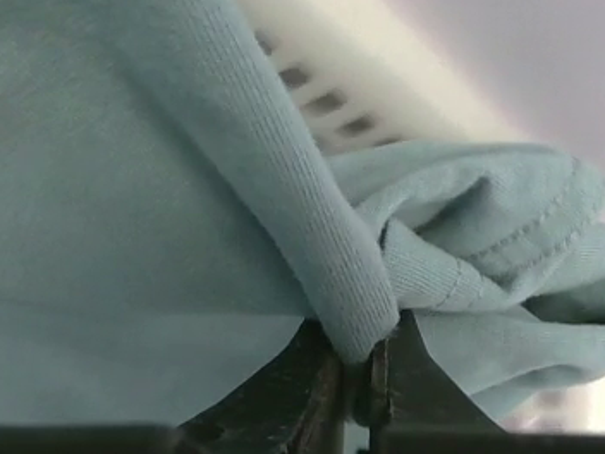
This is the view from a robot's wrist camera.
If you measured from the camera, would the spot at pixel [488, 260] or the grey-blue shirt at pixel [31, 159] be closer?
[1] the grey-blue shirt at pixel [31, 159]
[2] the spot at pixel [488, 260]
[1]
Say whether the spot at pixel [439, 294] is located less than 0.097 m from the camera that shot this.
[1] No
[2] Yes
[1]
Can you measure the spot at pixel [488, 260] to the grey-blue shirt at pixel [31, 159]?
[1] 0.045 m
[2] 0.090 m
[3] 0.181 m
[2]
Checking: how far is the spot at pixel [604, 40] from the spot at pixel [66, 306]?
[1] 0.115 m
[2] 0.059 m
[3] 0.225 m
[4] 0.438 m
[1]
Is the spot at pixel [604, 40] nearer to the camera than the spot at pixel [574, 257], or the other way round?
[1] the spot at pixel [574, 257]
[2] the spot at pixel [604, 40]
[2]
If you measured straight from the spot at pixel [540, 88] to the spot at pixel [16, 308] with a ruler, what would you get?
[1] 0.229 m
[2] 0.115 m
[2]
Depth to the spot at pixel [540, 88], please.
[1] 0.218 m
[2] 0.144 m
[2]
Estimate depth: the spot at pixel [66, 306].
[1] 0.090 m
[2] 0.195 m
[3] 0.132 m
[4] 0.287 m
[3]
